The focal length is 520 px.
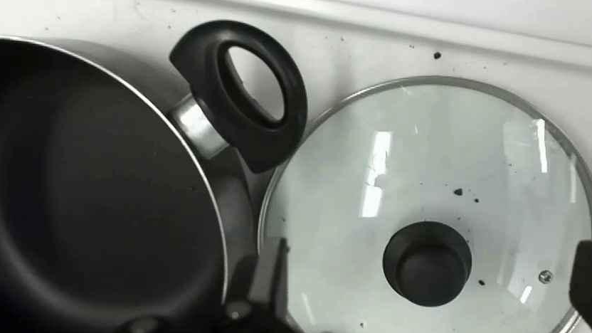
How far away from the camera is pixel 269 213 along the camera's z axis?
0.396 m

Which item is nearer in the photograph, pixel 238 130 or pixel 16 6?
pixel 238 130

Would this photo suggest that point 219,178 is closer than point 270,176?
Yes

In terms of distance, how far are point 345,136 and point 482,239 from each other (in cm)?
12.6

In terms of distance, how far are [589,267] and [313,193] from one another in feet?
0.830

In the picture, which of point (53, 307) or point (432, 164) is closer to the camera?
point (432, 164)

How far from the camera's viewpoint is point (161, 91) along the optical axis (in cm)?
32.2

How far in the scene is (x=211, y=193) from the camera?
0.293 m

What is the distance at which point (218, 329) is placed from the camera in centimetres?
11.0

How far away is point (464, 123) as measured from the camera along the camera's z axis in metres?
0.359

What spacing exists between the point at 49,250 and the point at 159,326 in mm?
369

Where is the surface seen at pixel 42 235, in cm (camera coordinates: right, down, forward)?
(-20.4, 5.6, 43.2)

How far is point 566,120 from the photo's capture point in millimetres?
350

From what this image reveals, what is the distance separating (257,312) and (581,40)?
1.069 ft

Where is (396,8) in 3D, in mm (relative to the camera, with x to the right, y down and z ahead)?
(69, -108, 360)

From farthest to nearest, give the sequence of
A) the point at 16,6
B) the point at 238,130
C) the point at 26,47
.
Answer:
the point at 16,6 → the point at 26,47 → the point at 238,130

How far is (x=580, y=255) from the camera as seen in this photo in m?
0.153

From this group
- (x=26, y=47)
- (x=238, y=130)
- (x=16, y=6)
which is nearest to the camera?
(x=238, y=130)

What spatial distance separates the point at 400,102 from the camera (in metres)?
0.364

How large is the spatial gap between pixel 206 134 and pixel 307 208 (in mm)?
125

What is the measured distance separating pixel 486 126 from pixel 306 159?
0.129 metres

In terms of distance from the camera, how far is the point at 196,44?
28.3cm

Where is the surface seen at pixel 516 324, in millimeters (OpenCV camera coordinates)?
(170, 122, 387)
